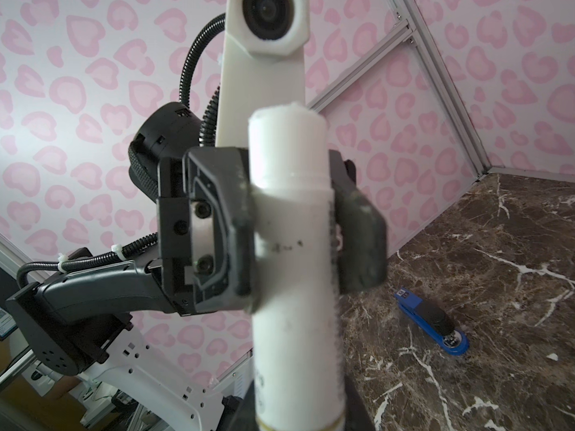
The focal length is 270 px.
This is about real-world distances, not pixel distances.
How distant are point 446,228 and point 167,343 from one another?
2.521ft

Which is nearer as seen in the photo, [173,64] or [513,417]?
[513,417]

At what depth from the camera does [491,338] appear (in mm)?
391

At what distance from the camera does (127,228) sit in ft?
2.23

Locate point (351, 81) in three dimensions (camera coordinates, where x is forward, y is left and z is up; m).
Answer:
(0.627, -0.150, 0.292)

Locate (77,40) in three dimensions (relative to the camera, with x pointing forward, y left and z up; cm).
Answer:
(58.5, 43.6, 34.2)

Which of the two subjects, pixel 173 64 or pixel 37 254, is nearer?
pixel 173 64

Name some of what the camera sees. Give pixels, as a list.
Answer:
- white stick (297,339)

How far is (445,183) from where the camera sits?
74.4 cm

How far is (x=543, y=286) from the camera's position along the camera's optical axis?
39.5cm

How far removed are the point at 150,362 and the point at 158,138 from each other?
0.33 m

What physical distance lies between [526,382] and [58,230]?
0.91 meters

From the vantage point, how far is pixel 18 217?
2.115ft

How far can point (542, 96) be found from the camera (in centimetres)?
48.2

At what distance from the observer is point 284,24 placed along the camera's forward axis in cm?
11.9

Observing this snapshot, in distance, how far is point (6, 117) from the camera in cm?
60.1

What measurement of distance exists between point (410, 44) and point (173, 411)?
83.9 cm

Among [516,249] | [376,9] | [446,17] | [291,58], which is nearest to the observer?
[291,58]
